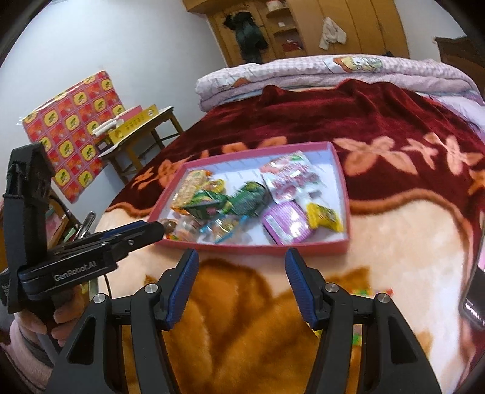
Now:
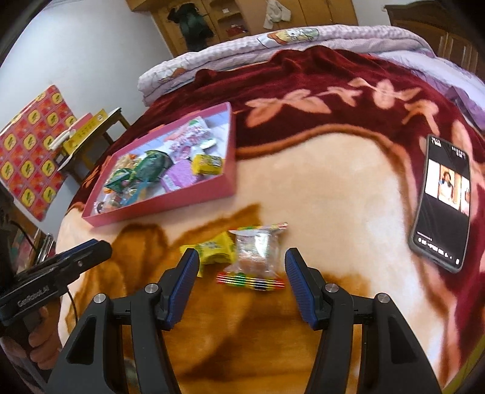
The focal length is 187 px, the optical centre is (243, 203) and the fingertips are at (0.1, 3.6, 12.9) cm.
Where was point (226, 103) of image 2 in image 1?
[327, 143]
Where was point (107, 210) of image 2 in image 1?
[185, 237]
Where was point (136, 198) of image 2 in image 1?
[231, 236]
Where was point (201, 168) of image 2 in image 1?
[320, 221]
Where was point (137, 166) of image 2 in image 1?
[231, 195]
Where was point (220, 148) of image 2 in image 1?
[324, 195]
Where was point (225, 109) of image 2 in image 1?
[324, 149]
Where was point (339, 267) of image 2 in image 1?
[417, 325]
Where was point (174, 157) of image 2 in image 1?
[275, 194]
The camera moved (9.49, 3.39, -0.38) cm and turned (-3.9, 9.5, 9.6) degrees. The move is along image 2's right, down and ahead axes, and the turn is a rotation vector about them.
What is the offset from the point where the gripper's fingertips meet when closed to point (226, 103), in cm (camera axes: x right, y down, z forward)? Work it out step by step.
Match in image 1: (327, 143)
Lens distortion: too large to triangulate
Depth by eye ≈ 27.1 cm
Right of the camera ≈ -2.7 cm
Down from the camera ≈ -16.3 cm
From the fingertips = (right, down, depth) − fingertips = (-2.7, -16.3, 27.1) − (0.1, 3.6, 12.9) = (-2.8, -19.9, 14.2) cm
Between the fingers? no
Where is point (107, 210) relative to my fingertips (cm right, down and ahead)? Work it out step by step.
Match in image 1: (185, 237)
Lens distortion: too large to triangulate
Depth by eye ≈ 23.6 cm
Right of the camera ≈ -21.3 cm
Down from the camera ≈ 1.0 cm
From the fingertips = (right, down, depth) − fingertips = (-21.3, 1.0, 23.6) − (0.1, 3.6, 12.9) = (-21.4, -2.6, 10.7) cm
Between the fingers? no
